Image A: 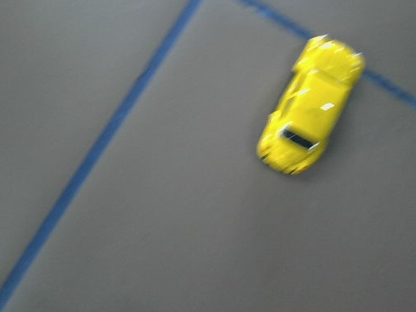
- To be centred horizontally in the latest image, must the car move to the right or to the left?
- Left.
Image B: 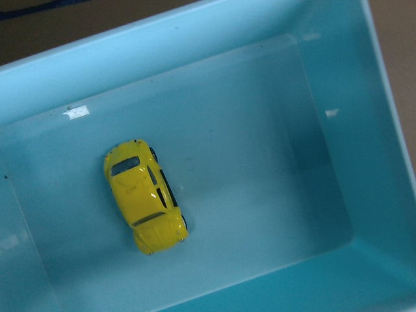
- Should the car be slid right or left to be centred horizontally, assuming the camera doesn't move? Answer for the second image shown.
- Right.
